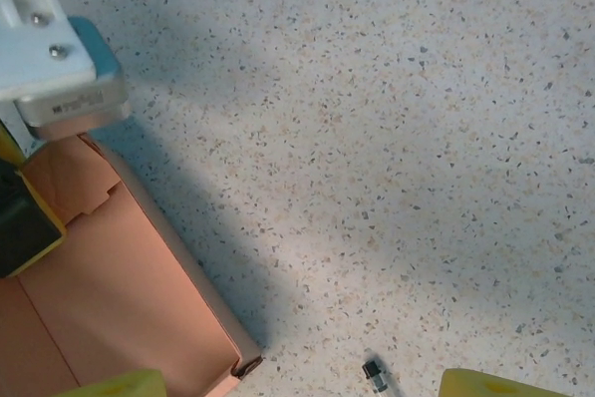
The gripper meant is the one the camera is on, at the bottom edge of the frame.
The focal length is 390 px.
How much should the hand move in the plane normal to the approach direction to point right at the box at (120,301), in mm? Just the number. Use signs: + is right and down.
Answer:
-105, 60
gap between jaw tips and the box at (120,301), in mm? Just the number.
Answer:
171
